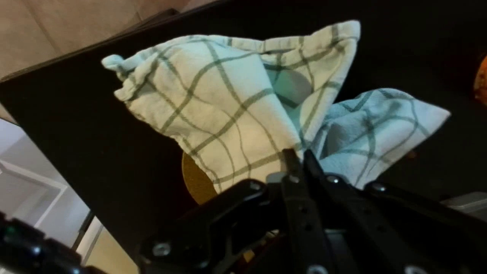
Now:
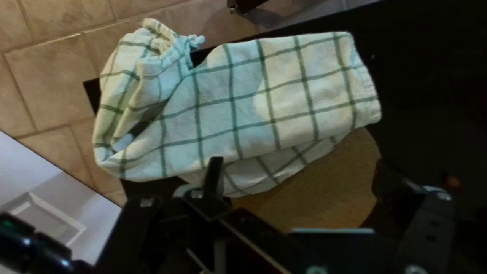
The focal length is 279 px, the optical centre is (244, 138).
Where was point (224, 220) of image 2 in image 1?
on the gripper
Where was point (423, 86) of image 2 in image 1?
[384, 62]
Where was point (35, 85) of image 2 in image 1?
out of view
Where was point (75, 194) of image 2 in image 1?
hidden
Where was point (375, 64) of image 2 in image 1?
hidden
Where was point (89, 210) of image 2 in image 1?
hidden
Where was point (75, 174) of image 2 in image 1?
hidden
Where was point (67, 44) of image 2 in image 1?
out of view
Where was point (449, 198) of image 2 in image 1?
on the gripper
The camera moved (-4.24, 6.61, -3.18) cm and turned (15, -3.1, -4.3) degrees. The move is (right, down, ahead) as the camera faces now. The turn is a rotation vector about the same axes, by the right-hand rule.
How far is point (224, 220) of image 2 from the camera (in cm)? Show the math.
In image 1: it moves with the camera, so can't triangulate
Estimated depth ~ 9.2 cm
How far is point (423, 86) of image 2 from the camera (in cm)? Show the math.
In image 1: (384, 62)
Lens distortion: small
With the camera's turn undone = (384, 62) rotated by (-15, 3.1, 4.3) degrees = (401, 147)
Shift in y = 147 - 86 = 61 px
Pixels from centre = 147 - 138 = 9 px
Depth = (focal length * move down - pixels from centre * move ahead) / shift = (279 * 6.61 - 9 * (-3.18)) / 61 = (1844.19 - (-28.62)) / 61 = 1872.81 / 61 = 30.7 cm
